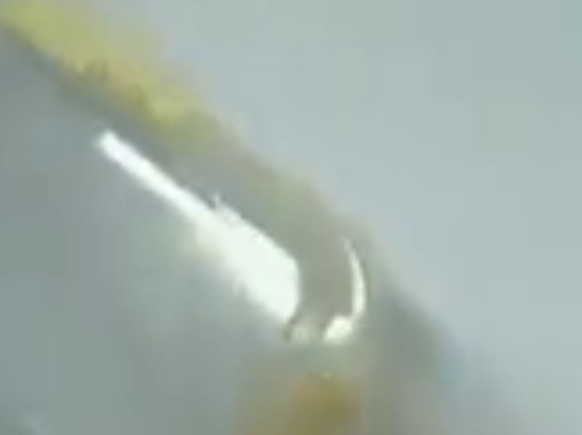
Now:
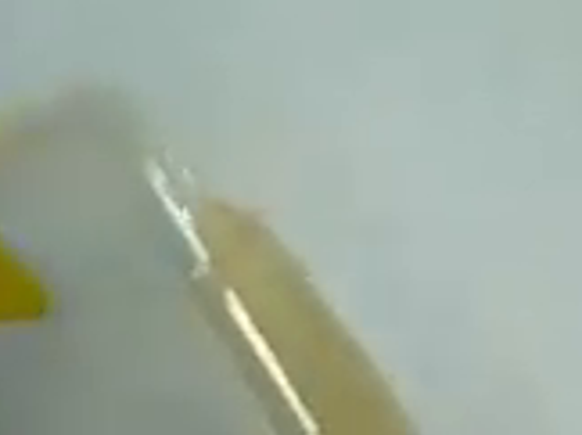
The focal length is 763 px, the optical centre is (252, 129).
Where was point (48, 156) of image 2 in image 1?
out of view
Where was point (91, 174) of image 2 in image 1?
out of view
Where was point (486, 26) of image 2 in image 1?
out of view
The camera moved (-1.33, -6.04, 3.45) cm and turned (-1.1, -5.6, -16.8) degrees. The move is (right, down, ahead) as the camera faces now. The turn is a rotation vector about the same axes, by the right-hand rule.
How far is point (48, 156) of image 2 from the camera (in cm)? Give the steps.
Same point in image 1: out of view, so can't triangulate
Depth ≈ 26.6 cm
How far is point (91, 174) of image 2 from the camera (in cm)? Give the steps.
Same point in image 1: out of view, so can't triangulate
Depth ≈ 25.8 cm
